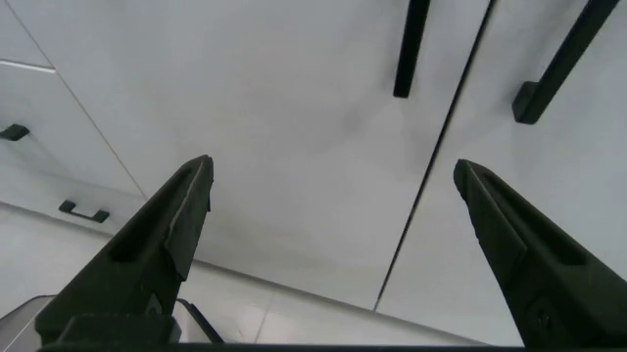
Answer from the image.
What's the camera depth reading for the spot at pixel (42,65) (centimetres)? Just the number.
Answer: 34.6
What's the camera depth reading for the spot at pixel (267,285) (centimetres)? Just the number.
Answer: 62.9
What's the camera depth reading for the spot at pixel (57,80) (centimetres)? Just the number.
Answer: 35.8
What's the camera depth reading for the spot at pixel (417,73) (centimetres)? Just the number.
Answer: 21.8
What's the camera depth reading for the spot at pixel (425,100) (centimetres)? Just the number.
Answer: 22.9
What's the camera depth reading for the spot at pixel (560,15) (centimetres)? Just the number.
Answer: 17.0
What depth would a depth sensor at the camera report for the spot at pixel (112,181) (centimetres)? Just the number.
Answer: 51.6
